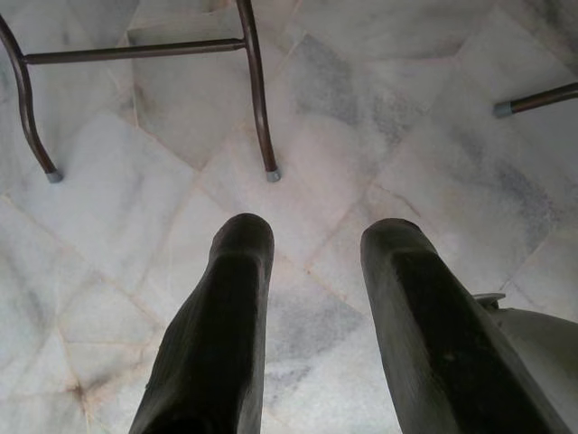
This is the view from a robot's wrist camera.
> How do the spot at (105, 75) and the spot at (266, 250) compare, which is closer to the camera?
the spot at (266, 250)
> What is the distance between the camera and the spot at (176, 242)? A rough figure will do. Spell it out.
seventy-three centimetres
> What's the distance from my viewpoint to the spot at (272, 375)? A rough figure will do. Spell it out.
seventy centimetres
